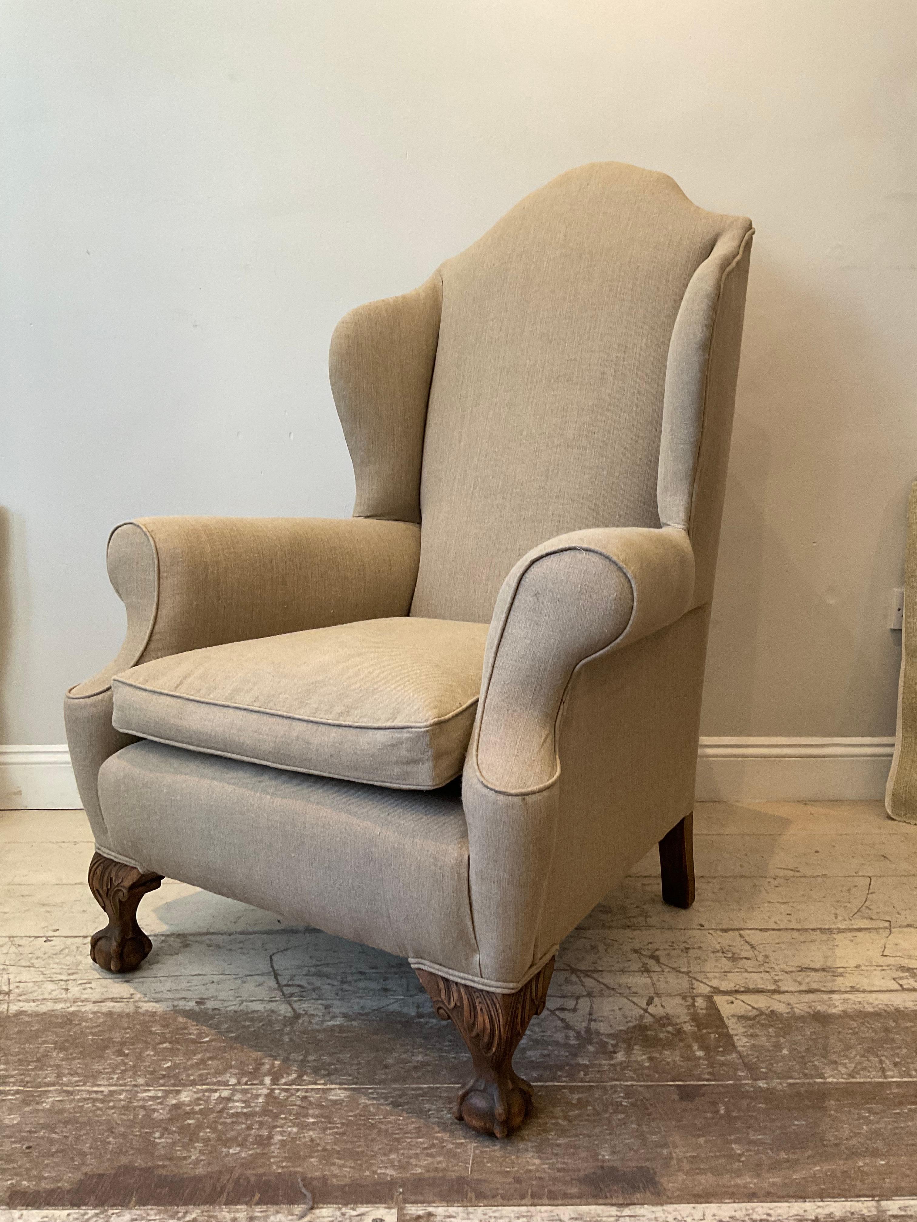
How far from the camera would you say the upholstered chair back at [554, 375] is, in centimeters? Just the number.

184.6

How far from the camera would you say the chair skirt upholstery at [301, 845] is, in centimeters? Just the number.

132.9

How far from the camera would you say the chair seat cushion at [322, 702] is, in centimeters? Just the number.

132.1

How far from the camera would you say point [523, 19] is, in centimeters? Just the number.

215.0

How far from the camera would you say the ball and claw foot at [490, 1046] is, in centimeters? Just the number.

125.4

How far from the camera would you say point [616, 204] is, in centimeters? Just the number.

184.1

